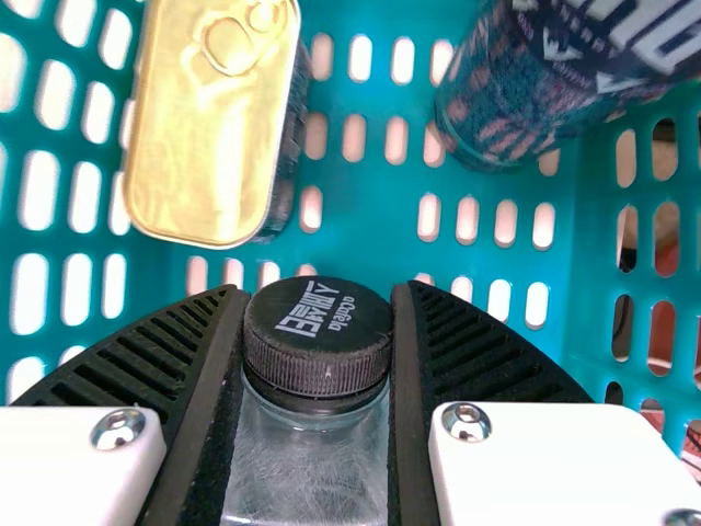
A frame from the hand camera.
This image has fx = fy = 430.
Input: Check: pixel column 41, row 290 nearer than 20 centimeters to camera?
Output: yes
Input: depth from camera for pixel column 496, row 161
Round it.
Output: 18 centimeters
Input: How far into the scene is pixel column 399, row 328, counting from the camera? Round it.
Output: 10 centimeters
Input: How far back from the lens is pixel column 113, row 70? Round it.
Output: 16 centimeters
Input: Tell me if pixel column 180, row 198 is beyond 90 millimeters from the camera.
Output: yes
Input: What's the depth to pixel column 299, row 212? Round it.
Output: 21 centimeters
